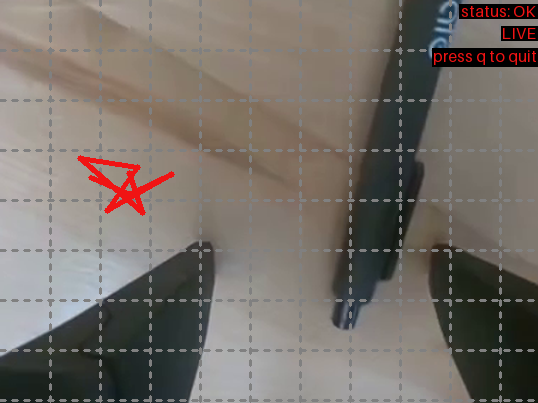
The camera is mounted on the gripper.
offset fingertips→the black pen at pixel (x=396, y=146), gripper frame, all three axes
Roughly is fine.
1 cm right, 3 cm up and 0 cm back.

